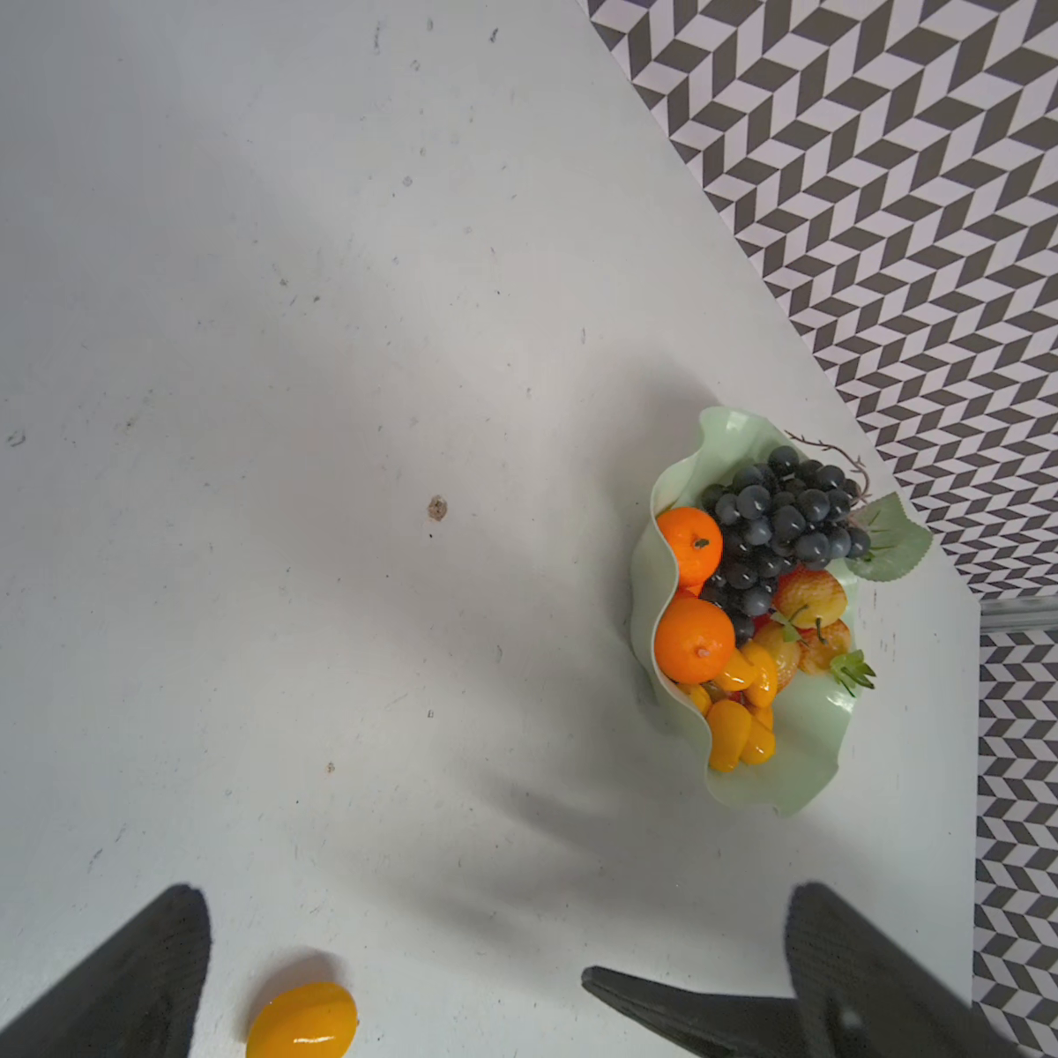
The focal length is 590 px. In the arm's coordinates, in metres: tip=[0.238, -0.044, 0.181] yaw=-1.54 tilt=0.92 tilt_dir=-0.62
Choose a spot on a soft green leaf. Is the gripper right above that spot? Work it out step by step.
Soft green leaf: pixel (898, 548)
Where the gripper would land: (197, 785)
Offset right in the picture ≈ 0.368 m
Offset up in the picture ≈ 0.114 m
Picture right, in the arm's axes = (cos(yaw), sin(yaw)) = (cos(-1.54), sin(-1.54)) = (0.031, -1.000)
Picture up, in the arm's axes = (-sin(yaw), cos(yaw)) = (1.000, 0.031)
Move = offset right × picture right + offset up × picture up = 0.368 × (0.031, -1.000) + 0.114 × (1.000, 0.031) = (0.125, -0.364) m
Target = tip + move = (0.238, -0.044) + (0.125, -0.364) = (0.363, -0.408) m
Length of the move = √(0.125² + (-0.364)²) = 0.385 m
Lined up (within 0.02 m)? 0.385 ≥ 0.02, so no
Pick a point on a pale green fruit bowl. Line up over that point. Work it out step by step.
Pale green fruit bowl: pixel (816, 707)
Where the gripper would land: (197, 785)
Offset right in the picture ≈ 0.369 m
Offset up in the picture ≈ 0.024 m
Picture right, in the arm's axes = (cos(yaw), sin(yaw)) = (cos(-1.54), sin(-1.54)) = (0.031, -1.000)
Picture up, in the arm's axes = (-sin(yaw), cos(yaw)) = (1.000, 0.031)
Move = offset right × picture right + offset up × picture up = 0.369 × (0.031, -1.000) + 0.024 × (1.000, 0.031) = (0.035, -0.368) m
Target = tip + move = (0.238, -0.044) + (0.035, -0.368) = (0.273, -0.412) m
Length of the move = √(0.035² + (-0.368)²) = 0.370 m
Lined up already (within 0.02 m)? 0.370 ≥ 0.02, so no
